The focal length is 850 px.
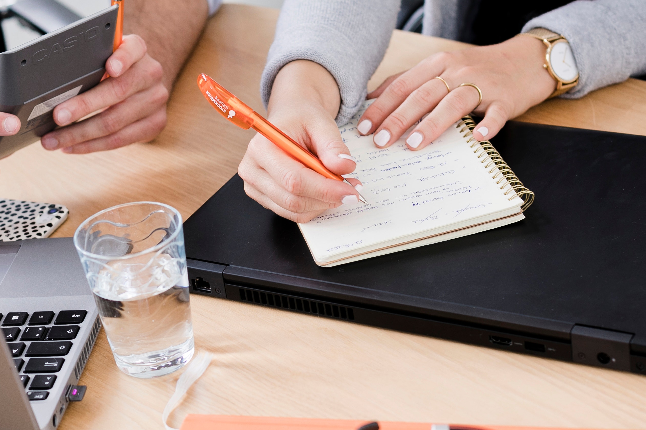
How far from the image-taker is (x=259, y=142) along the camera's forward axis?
0.79 metres

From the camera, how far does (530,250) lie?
2.26 ft

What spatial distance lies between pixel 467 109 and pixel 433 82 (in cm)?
5

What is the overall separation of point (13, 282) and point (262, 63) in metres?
0.53

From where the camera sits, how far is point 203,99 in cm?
111

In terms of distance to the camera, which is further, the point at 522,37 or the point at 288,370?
the point at 522,37

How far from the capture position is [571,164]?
31.5 inches

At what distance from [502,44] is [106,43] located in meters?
0.44

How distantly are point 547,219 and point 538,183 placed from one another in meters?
0.06

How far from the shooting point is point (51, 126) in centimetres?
94

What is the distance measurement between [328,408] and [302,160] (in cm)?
24

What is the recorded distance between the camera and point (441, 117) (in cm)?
87

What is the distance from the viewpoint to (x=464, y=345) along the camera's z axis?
66 centimetres

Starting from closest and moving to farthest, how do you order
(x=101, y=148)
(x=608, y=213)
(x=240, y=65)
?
(x=608, y=213) < (x=101, y=148) < (x=240, y=65)

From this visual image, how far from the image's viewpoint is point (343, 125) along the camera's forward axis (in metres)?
0.92

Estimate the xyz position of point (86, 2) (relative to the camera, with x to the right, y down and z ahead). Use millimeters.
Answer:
(-807, -726, 2874)

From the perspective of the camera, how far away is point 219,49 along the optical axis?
123cm

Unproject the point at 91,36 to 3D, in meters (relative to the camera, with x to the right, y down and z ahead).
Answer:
(-0.24, -0.19, 0.87)

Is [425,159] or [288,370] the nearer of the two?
[288,370]

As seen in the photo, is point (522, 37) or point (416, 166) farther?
point (522, 37)

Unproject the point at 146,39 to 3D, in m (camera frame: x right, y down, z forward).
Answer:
(-0.24, -0.24, 1.17)

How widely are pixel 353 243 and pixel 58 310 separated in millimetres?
257

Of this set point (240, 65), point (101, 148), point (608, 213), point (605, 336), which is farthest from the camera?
point (240, 65)
